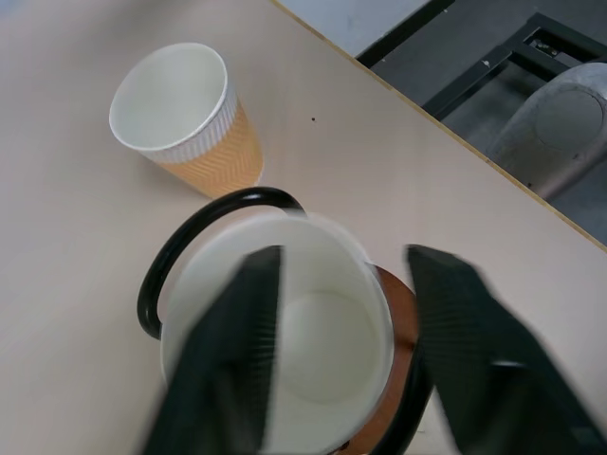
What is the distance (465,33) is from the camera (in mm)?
979

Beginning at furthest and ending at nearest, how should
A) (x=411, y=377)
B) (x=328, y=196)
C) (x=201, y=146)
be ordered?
(x=328, y=196) → (x=201, y=146) → (x=411, y=377)

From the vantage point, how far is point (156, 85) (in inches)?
8.77

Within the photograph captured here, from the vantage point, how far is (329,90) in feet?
0.922

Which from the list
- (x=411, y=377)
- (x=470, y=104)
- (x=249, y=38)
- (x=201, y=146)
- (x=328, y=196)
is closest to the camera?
(x=411, y=377)

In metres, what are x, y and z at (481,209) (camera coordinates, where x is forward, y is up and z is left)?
(0.228, 0.012, -0.108)

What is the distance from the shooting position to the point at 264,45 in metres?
0.310

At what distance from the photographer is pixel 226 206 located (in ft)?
0.437

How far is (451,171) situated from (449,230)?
0.134 feet

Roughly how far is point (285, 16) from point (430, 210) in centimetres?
21.2

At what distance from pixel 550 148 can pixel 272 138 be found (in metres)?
0.267

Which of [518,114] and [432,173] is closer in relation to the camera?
[432,173]

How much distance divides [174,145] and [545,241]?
21.6cm

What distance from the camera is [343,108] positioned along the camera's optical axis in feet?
0.896

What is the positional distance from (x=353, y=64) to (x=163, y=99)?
0.145 meters

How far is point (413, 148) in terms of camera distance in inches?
9.88

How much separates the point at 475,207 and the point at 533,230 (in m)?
0.035

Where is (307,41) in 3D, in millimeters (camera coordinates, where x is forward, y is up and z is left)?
(302, 153, -3)

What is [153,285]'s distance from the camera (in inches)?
5.25

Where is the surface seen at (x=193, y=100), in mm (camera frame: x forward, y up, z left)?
(221, 77, 65)

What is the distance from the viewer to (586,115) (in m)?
0.341

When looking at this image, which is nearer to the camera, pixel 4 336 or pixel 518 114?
pixel 4 336

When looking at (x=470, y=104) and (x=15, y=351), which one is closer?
(x=15, y=351)
